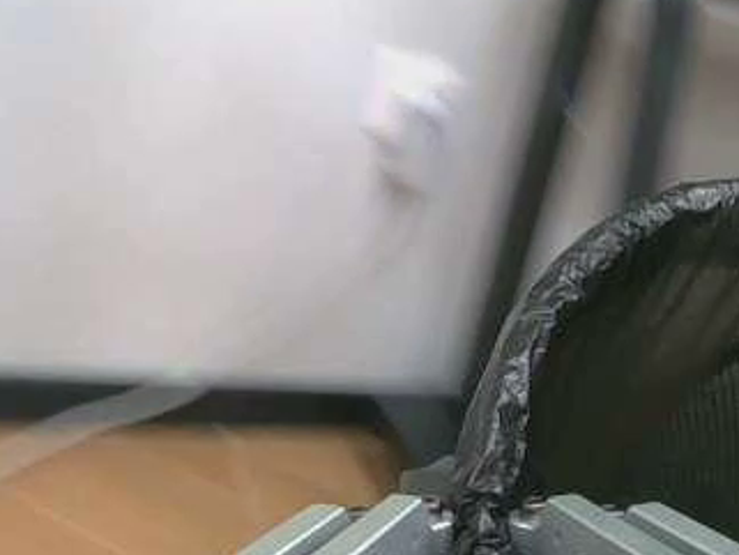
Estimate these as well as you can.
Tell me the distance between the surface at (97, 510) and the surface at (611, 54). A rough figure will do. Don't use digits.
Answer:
Seventy-one centimetres
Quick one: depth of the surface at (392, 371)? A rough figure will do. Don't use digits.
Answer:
One hundred seven centimetres
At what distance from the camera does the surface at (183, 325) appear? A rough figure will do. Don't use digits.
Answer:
Ninety-seven centimetres
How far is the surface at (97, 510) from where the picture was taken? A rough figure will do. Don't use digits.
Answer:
Eighty-five centimetres
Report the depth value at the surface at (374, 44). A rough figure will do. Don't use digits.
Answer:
Ninety-one centimetres
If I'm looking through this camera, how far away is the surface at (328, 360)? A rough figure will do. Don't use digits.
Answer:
One hundred four centimetres
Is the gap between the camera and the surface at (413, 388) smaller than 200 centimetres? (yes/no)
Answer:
Yes
